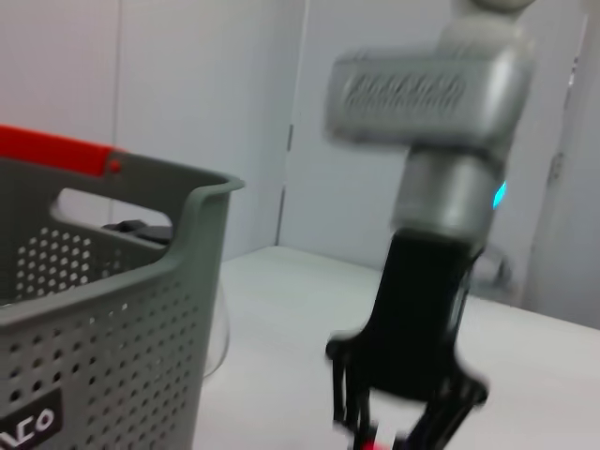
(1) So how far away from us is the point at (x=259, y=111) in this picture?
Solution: 84.1 cm from the camera.
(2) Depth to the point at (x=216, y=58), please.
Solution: It's about 72.2 cm away.
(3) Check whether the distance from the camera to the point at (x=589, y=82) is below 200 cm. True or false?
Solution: True
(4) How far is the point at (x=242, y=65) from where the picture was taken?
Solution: Roughly 77.7 cm from the viewpoint.
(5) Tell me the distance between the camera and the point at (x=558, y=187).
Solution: The camera is 80.1 cm from the point at (x=558, y=187).
